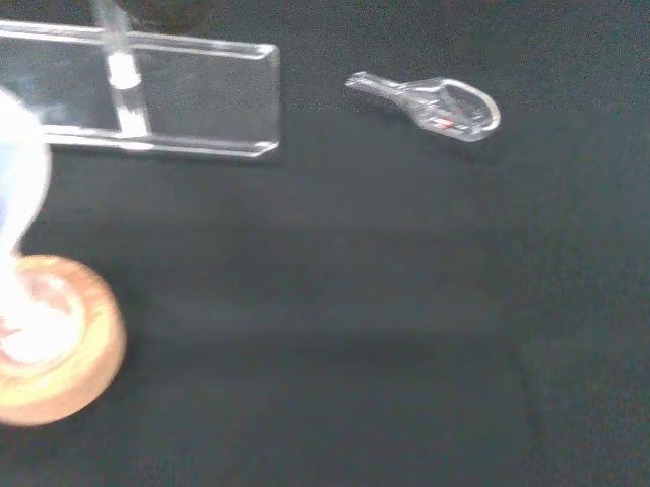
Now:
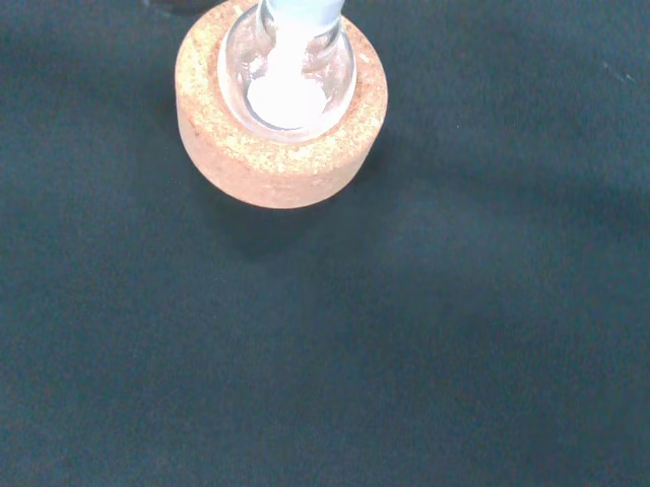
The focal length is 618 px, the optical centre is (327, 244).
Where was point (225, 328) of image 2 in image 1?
out of view
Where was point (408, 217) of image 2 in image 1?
[157, 404]
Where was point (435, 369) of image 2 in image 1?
out of view
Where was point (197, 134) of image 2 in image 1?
out of view
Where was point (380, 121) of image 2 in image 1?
[104, 341]
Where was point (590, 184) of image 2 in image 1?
[311, 338]
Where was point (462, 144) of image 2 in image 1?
[201, 330]
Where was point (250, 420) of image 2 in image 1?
out of view
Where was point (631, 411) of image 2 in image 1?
out of view
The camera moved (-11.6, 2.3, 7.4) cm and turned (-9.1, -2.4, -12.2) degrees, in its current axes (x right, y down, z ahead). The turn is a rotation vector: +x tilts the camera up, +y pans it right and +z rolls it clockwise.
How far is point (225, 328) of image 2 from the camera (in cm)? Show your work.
Same point in image 1: out of view, so can't triangulate
Estimated depth ≈ 22.3 cm
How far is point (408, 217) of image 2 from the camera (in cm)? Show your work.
Same point in image 1: (157, 404)
Lens distortion: small
Without the rotation = (157, 404) rotated by (9.1, 2.4, 12.2) degrees = (169, 267)
Parallax in x = 169 − 408 = -239 px
Pixels from centre = 169 − 327 = -158 px
Depth = (focal length × move right − pixels from centre × move ahead) ÷ parallax = (618 × (-11.6) − (-158) × 7.4) ÷ (-239) = (-7168.8 − (-1169.2)) ÷ (-239) = -5999.6 ÷ (-239) = 25.1 cm
